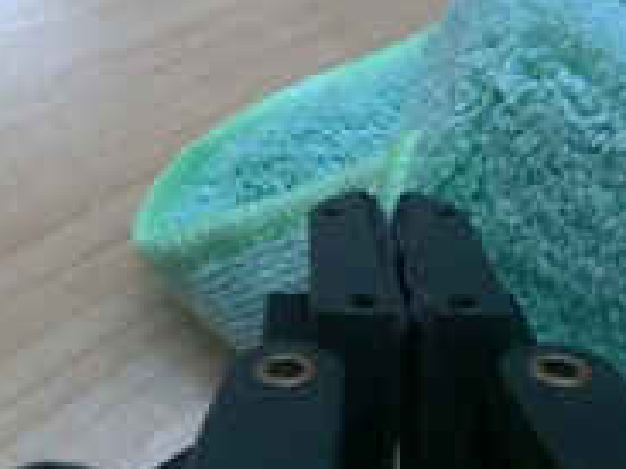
### Along the viewing direction, how far away is the spot at (336, 395) (millimetres)? A rough figure will do.
72

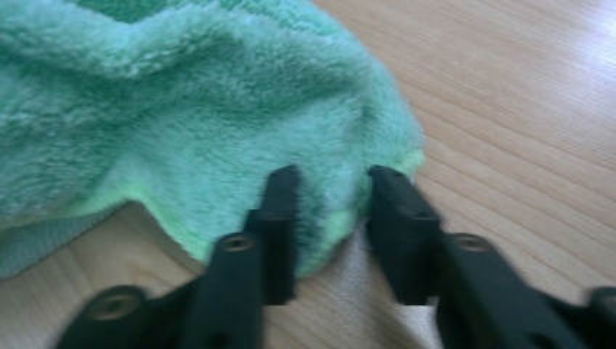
### Along the viewing direction, how far away is the spot at (48, 22) (millimetres)? A rough figure will do.
76

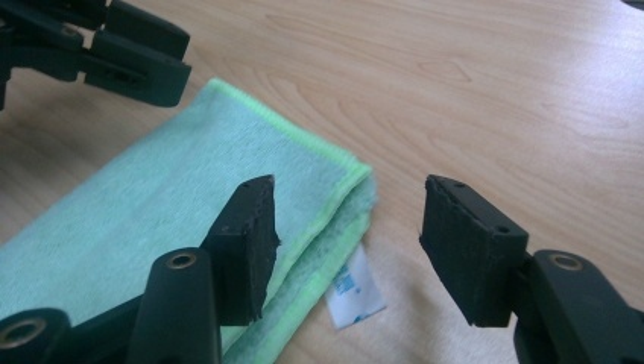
### Along the viewing direction, how far away is the spot at (37, 169) (millimetres)? A rough figure will do.
182

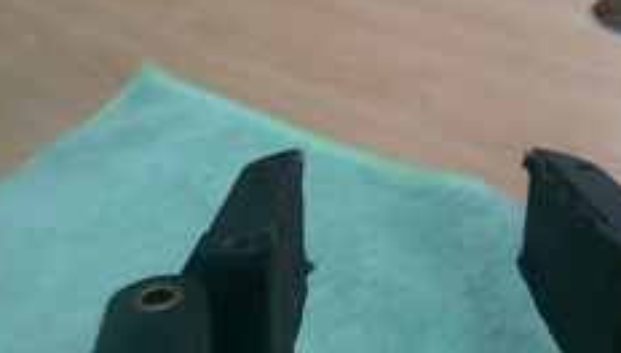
### Along the viewing direction, how far away is the spot at (4, 207) (millimetres)? A rough figure will do.
256

